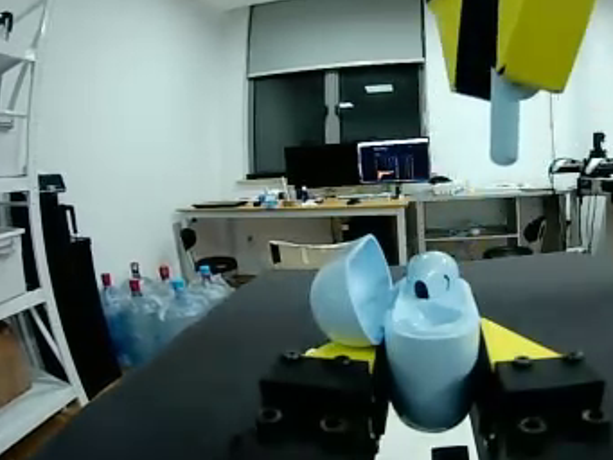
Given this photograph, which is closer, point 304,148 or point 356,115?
point 304,148

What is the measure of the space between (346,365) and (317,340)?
1.222ft

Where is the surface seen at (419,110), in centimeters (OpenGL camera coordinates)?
(85.5, 92.8, -273.1)

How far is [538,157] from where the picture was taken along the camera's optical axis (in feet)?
7.791

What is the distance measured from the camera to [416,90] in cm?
272.3

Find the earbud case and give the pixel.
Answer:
(432,344)

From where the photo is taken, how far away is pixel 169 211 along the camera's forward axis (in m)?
2.620

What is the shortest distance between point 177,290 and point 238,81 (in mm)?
2050

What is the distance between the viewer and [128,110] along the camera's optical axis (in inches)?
85.38

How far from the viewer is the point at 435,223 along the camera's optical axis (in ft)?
8.566

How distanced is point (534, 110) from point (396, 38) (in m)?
1.239

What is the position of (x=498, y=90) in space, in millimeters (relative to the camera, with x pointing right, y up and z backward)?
(44, 33, -75)

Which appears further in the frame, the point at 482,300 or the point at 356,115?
the point at 356,115

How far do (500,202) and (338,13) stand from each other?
2010 millimetres

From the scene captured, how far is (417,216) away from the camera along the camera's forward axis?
2445 mm

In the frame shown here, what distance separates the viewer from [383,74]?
2788 millimetres

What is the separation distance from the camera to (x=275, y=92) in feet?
10.131

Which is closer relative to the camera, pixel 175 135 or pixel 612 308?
pixel 612 308
